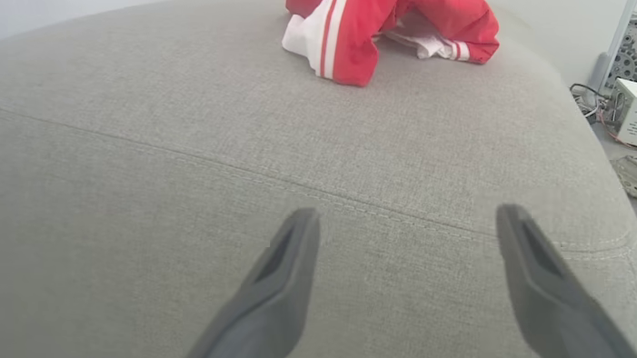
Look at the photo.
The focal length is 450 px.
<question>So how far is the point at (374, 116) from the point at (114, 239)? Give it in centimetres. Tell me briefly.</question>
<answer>The 3D distance between the point at (374, 116) and the point at (114, 239) comes to 17.8 centimetres.</answer>
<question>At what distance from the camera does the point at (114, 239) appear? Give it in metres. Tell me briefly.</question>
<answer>The z-distance from the camera to the point at (114, 239) is 0.296 metres.</answer>
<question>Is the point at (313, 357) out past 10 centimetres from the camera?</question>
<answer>Yes</answer>
